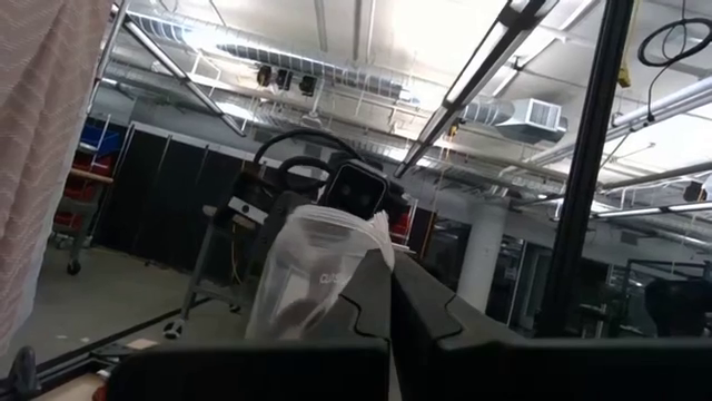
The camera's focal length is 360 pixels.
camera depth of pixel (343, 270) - 12.5 cm
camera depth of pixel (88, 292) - 304.8 cm
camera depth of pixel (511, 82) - 362.0 cm
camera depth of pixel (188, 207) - 457.5 cm
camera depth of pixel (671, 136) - 348.6 cm
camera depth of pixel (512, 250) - 496.9 cm
